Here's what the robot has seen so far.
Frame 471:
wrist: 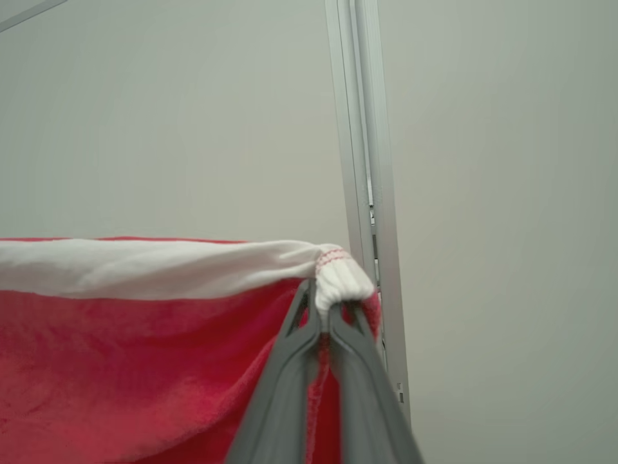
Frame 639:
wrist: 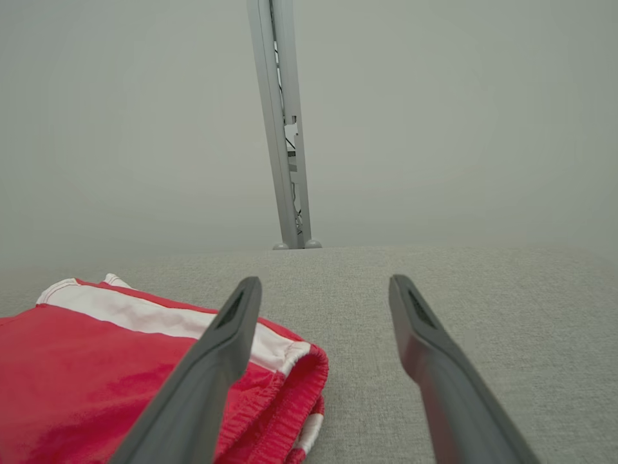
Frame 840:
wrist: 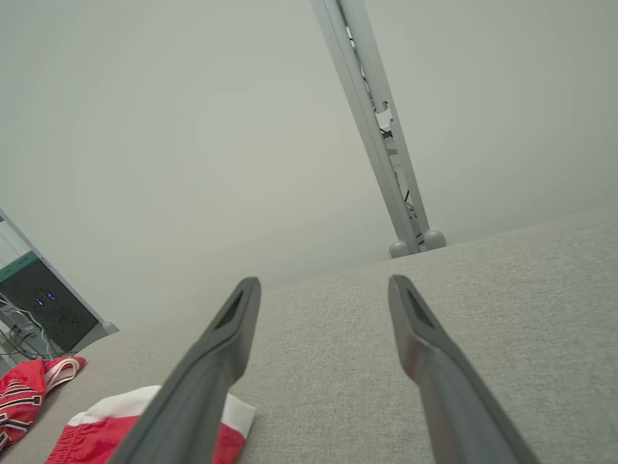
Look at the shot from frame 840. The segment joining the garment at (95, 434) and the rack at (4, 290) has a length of 1.783 m.
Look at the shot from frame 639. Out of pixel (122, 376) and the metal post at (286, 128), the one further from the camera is the metal post at (286, 128).
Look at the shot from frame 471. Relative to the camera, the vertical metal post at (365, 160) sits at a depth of 0.479 m.
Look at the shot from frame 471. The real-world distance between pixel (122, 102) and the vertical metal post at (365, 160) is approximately 0.457 m.
